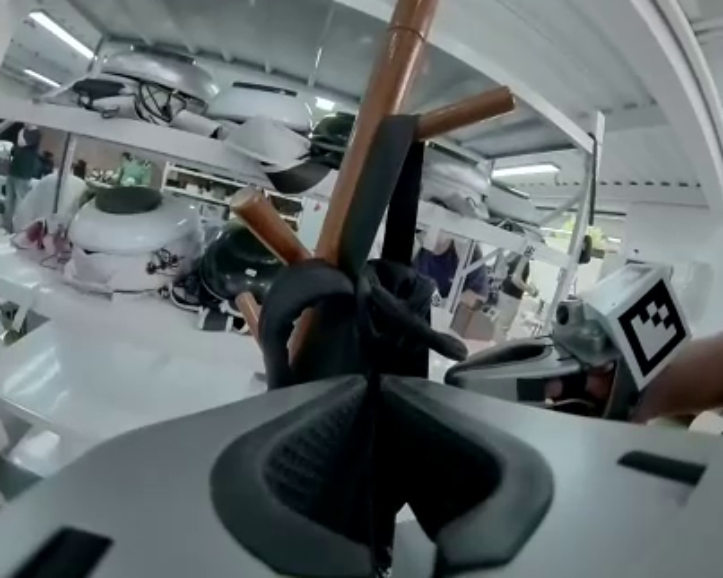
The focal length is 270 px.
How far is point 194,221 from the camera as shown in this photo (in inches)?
32.58

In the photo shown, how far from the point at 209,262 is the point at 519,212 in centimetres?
104.3

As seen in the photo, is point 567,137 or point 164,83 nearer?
point 164,83

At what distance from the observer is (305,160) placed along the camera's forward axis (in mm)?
513

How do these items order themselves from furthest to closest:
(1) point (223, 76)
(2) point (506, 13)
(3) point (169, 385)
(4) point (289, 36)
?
(2) point (506, 13)
(1) point (223, 76)
(4) point (289, 36)
(3) point (169, 385)

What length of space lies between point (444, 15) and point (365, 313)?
88.82 inches

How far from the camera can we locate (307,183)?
493mm

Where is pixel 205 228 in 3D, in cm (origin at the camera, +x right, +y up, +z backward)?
(-57.8, 20.7, -91.1)

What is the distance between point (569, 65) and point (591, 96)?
0.43m

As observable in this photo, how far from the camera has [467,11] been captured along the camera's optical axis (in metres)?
1.15

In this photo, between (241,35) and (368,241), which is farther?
(241,35)

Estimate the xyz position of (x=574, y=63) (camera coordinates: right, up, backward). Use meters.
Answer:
(1.551, 1.577, -1.206)

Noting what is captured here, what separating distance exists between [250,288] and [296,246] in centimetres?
62.0

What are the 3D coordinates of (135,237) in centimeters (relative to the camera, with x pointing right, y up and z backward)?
(-57.6, 11.0, -57.2)

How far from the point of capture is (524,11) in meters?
0.97

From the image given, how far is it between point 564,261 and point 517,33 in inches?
67.39

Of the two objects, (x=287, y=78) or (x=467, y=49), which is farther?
(x=287, y=78)

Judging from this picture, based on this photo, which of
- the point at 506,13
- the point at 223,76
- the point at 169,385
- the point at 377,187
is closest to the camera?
the point at 377,187

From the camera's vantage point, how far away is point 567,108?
1.76 metres

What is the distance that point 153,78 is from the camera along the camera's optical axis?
0.45 meters

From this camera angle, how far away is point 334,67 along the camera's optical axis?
0.78 m

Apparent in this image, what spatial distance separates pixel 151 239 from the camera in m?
0.61

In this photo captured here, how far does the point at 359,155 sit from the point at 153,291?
0.79 m
